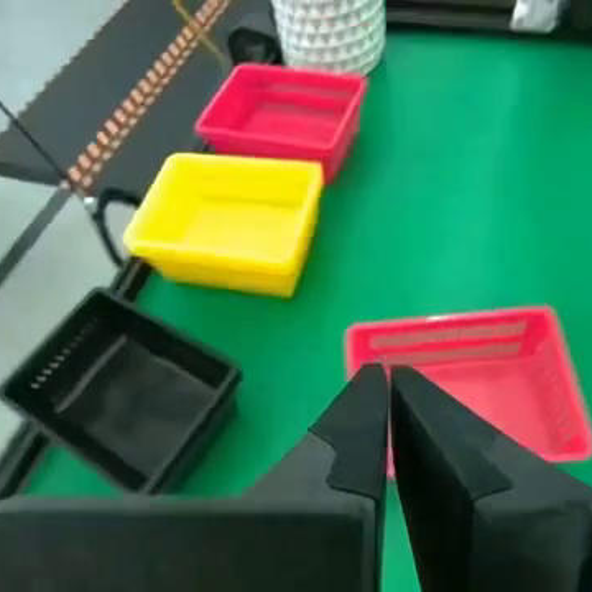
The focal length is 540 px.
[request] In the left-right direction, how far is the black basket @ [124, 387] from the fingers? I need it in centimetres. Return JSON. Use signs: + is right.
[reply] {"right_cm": -18.9}
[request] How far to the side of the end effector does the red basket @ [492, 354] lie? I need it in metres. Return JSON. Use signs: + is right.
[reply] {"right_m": 0.112}
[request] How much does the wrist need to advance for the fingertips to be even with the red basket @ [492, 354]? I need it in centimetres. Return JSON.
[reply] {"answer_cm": 28.9}
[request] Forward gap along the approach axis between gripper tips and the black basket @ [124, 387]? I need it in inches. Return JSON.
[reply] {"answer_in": 11.6}
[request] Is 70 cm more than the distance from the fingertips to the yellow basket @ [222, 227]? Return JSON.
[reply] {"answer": true}
